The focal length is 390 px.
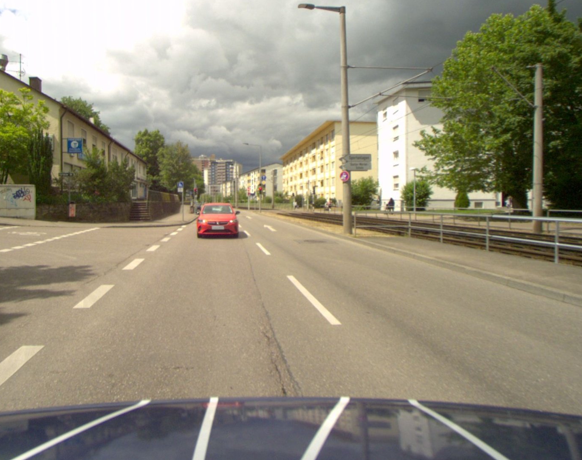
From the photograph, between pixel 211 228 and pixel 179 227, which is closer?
pixel 211 228

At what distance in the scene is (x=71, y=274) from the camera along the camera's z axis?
8.00 m

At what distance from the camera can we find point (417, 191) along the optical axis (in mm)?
37729

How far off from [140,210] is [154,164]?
4264 centimetres

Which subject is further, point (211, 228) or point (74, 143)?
point (74, 143)

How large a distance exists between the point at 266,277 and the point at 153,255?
4397 mm

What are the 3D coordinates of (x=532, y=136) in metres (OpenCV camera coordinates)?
(11.70, -4.79, 21.96)

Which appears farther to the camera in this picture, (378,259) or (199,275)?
(378,259)

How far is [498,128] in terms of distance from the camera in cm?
2340

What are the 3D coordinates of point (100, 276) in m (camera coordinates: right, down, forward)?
(-4.22, 1.04, 7.96)

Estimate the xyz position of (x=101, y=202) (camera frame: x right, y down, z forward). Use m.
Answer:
(-11.52, -1.63, 21.52)

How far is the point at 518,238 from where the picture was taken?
647 inches

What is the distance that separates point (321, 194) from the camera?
75.1 meters

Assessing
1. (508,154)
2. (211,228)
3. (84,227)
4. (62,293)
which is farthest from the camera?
(508,154)

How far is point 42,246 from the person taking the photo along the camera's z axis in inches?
441

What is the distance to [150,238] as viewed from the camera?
15.8m

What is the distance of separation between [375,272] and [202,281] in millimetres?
3825

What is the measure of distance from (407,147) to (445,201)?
6326 millimetres

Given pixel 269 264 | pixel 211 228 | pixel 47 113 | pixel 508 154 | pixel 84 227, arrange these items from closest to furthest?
1. pixel 269 264
2. pixel 211 228
3. pixel 84 227
4. pixel 47 113
5. pixel 508 154

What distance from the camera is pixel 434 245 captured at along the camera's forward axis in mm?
14141

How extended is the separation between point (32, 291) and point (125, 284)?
169 cm

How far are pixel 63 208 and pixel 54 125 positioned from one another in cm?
665

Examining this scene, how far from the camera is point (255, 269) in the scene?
9351 mm
